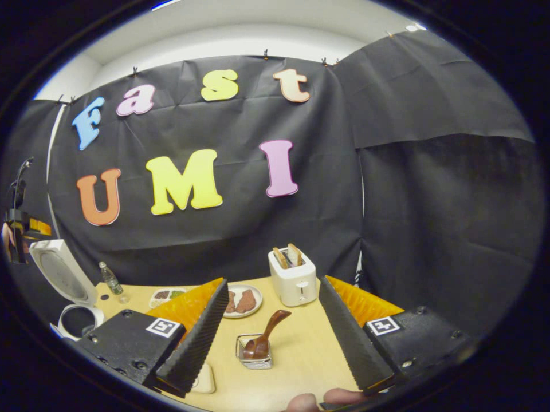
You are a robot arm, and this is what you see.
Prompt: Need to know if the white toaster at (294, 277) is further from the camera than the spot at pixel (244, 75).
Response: No.

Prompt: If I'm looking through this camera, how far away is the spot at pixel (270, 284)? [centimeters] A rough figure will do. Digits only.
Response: 71

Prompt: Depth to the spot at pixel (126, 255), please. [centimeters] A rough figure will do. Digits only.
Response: 70

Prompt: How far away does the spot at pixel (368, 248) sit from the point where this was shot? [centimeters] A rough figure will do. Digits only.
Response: 96

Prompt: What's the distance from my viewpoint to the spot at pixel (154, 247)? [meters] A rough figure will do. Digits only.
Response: 0.76

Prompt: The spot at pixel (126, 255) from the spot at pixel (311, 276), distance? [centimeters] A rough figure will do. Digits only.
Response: 90

